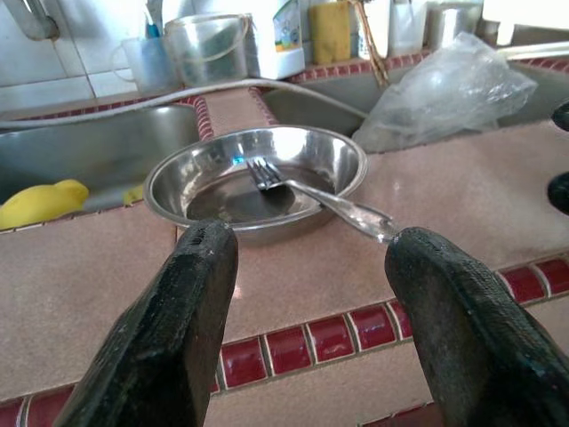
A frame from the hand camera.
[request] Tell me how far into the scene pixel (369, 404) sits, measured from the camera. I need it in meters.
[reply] 0.175 m
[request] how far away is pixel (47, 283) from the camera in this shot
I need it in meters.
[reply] 0.205 m
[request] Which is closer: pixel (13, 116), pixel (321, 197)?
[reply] pixel (321, 197)
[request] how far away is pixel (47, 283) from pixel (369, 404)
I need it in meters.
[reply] 0.188 m
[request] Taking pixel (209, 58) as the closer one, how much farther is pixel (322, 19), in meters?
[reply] 0.094 m
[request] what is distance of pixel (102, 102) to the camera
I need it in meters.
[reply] 0.560 m
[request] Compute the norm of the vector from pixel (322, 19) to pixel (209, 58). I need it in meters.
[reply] 0.218 m
